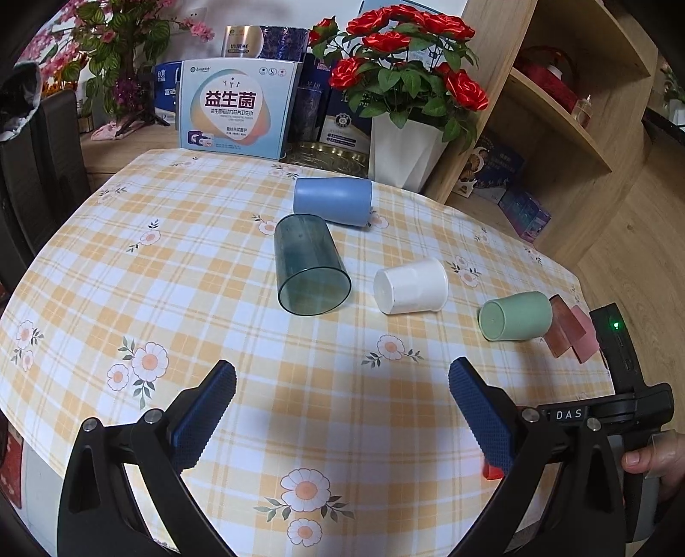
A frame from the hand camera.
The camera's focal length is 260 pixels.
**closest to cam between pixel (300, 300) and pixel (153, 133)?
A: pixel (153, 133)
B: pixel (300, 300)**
B

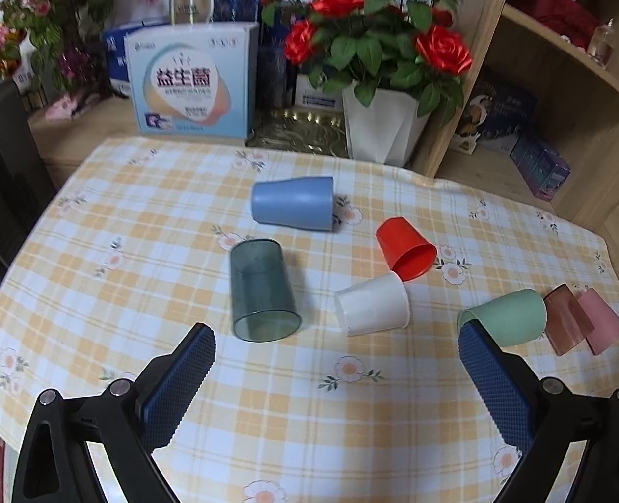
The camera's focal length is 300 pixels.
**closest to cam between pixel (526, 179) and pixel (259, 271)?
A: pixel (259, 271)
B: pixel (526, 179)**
A

